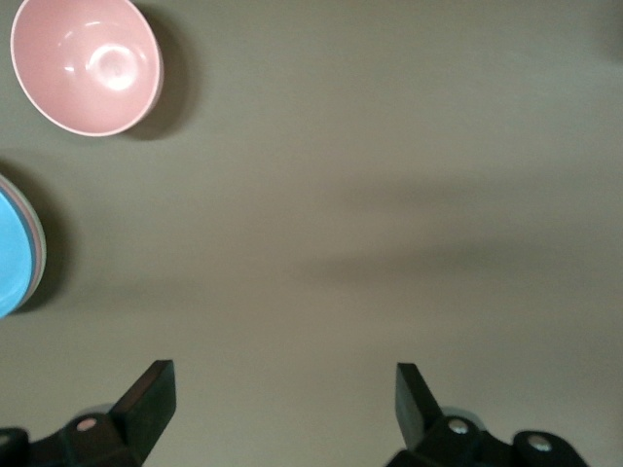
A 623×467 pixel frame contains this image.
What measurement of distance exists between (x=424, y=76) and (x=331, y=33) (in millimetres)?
111

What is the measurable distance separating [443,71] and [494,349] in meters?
0.353

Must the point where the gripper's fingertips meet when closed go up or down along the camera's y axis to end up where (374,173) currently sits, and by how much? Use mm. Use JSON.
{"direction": "up", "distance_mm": 130}

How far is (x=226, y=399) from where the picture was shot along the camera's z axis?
0.508m

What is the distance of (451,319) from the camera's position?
480 mm

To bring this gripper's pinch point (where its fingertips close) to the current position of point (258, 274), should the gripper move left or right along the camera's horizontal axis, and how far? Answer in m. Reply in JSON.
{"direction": "left", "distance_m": 0.057}

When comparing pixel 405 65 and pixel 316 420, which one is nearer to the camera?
pixel 405 65

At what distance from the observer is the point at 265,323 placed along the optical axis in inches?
18.86

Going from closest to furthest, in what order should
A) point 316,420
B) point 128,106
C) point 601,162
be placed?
point 128,106 → point 601,162 → point 316,420

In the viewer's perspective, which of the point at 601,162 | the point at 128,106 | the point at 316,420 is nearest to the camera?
the point at 128,106

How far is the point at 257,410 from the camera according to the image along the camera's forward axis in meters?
0.512

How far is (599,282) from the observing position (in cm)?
47.0

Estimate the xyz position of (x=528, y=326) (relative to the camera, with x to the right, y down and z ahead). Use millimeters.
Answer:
(277, 118, 484)

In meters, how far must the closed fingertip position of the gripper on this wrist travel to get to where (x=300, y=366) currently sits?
0.350

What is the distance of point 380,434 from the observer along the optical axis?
523 mm

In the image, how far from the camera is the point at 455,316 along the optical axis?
47.9 cm

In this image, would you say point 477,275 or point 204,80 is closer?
point 204,80

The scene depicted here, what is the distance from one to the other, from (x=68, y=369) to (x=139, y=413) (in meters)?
0.479

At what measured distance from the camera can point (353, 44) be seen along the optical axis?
1.317 ft

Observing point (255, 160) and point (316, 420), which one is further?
point (316, 420)

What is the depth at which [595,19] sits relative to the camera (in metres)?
0.397

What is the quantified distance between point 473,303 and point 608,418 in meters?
0.272

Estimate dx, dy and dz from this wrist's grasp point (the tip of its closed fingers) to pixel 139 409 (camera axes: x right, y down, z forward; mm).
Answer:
(-45, -4, -45)

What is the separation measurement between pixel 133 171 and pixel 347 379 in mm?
373

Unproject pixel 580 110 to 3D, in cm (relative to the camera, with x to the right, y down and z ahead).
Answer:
(30.0, -14.0, 41.9)

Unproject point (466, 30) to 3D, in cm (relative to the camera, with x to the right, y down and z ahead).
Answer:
(16.3, -21.9, 39.9)

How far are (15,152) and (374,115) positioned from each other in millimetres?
411
